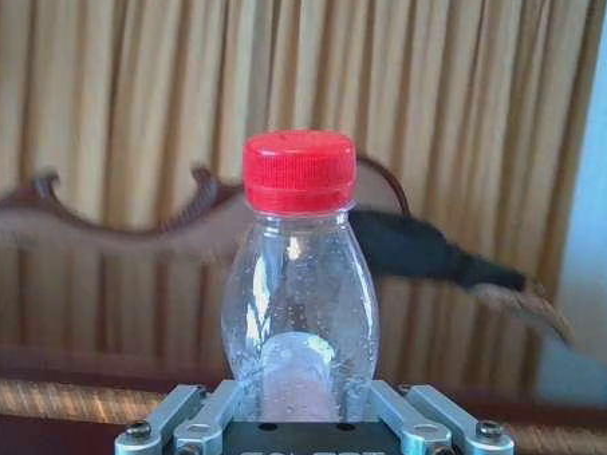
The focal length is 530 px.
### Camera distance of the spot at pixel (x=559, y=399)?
about 16.1 in

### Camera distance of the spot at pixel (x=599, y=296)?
about 78.5 in

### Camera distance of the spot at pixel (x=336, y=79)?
about 99.2 in

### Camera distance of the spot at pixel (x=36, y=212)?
about 73.2 in

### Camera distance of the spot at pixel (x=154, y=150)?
about 95.5 in

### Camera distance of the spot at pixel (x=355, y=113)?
about 100.1 in

